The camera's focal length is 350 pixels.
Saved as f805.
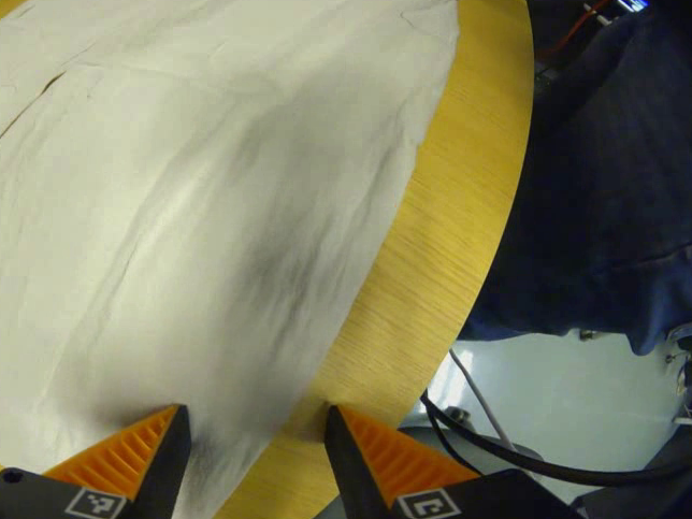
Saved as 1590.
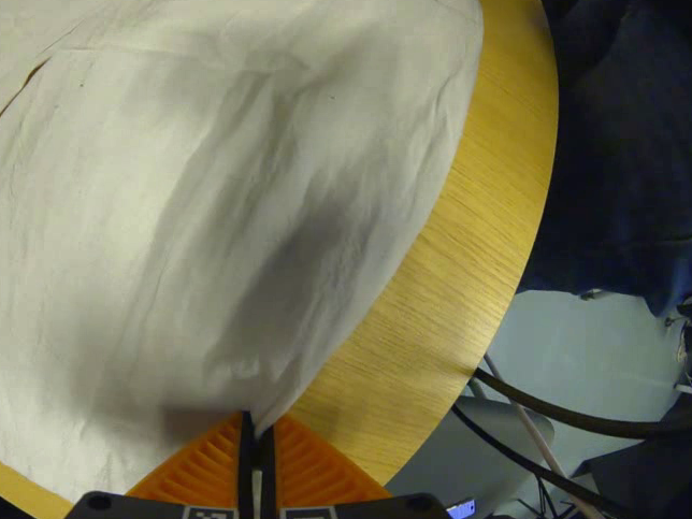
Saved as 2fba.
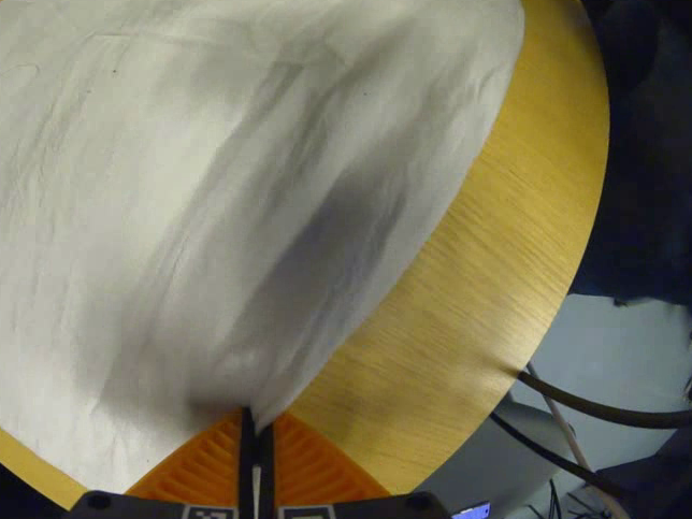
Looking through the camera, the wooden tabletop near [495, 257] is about 0.143 m away.
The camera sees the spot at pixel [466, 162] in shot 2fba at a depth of 0.140 m.
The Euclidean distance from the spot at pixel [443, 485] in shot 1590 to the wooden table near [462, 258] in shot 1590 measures 0.602 m.
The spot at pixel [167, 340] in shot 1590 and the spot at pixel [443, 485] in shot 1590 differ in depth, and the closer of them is the spot at pixel [167, 340] in shot 1590.
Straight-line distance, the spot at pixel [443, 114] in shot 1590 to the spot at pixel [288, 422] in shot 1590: 0.168 m.
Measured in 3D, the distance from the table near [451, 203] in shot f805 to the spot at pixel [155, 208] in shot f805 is 0.140 m.
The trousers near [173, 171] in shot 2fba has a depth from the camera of 0.124 m.
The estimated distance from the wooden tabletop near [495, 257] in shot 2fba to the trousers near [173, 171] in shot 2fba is 0.143 m.
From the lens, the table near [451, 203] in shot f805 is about 0.166 m away.
